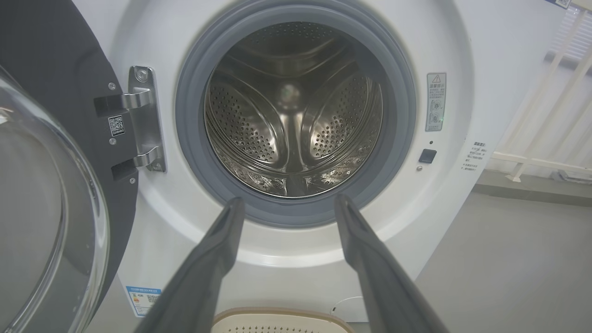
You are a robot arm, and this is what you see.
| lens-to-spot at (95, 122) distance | 193 mm |
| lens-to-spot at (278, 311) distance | 413 mm |
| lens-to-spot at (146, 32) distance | 227 mm |
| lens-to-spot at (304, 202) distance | 408 mm |
